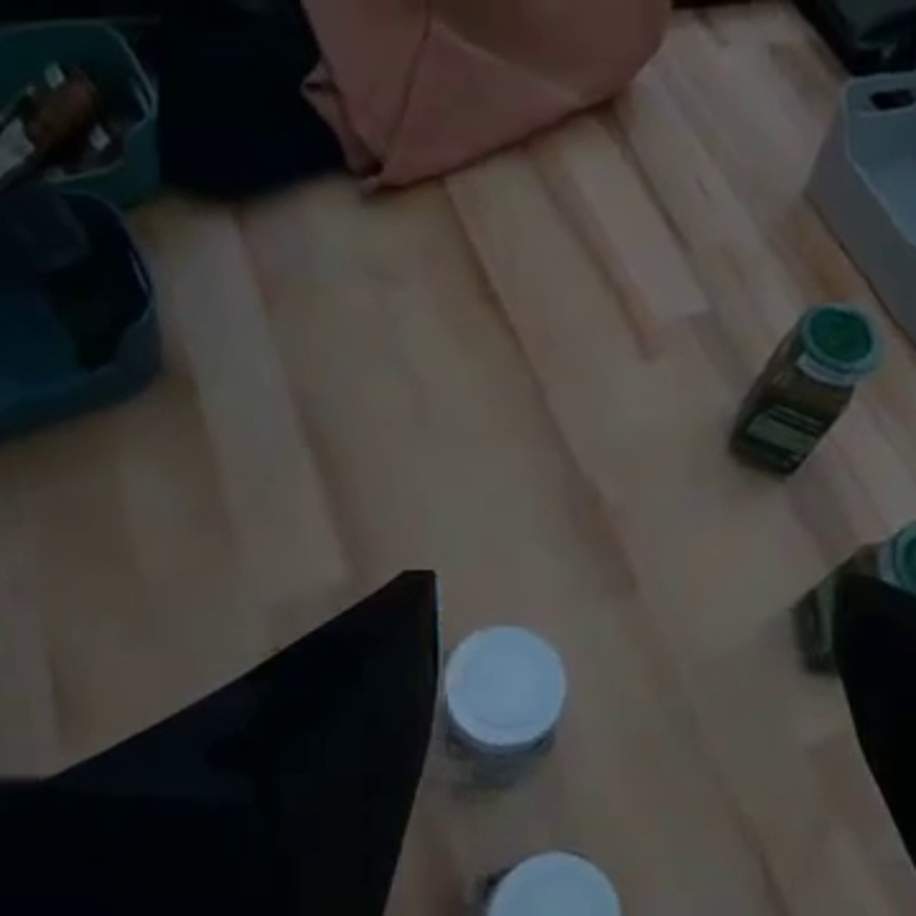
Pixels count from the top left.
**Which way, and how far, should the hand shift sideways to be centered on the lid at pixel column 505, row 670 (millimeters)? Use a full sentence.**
The lateral offset of the lid at pixel column 505, row 670 from the gripper fingertips is 35 mm left.

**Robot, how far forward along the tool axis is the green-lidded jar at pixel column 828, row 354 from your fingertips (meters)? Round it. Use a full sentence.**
The gripper's remaining advance to be level with the green-lidded jar at pixel column 828, row 354 is 0.31 m.

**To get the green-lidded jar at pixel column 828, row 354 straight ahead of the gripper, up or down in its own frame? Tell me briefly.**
Move down.

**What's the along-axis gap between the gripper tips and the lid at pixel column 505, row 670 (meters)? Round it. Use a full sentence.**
Counting only the direction the gripper points, the lid at pixel column 505, row 670 is ahead of the jaw tips by 0.16 m.

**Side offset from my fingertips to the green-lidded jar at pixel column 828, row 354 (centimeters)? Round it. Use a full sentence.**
Relative to the jaws, the side-to-side position of the green-lidded jar at pixel column 828, row 354 is 12 cm right.

